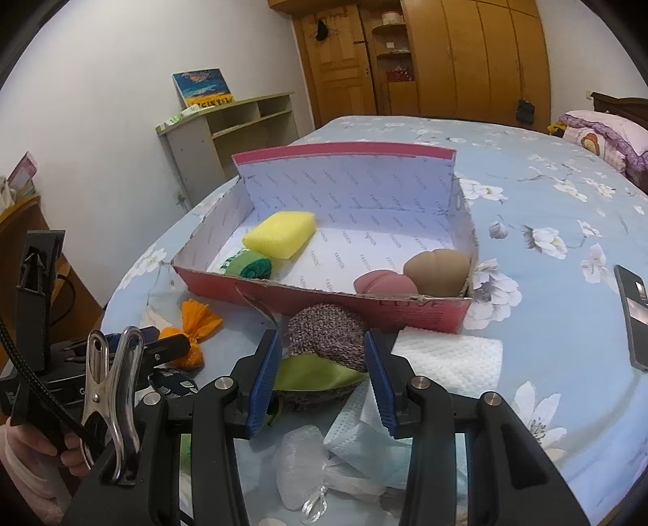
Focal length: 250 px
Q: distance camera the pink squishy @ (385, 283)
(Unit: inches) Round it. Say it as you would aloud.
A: seven inches
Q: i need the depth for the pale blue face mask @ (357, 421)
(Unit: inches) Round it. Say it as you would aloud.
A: five inches
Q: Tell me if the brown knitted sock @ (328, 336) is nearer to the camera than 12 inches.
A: yep
